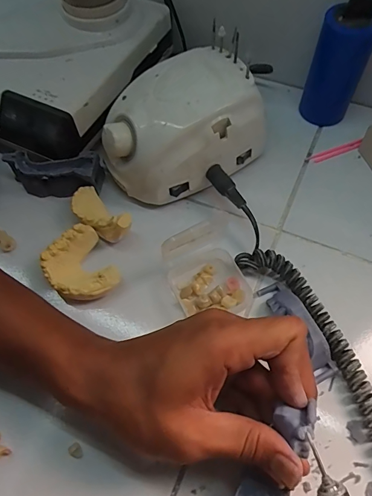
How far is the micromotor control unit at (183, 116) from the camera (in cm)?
34.2
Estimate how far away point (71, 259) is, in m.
0.294
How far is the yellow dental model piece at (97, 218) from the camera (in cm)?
33.2
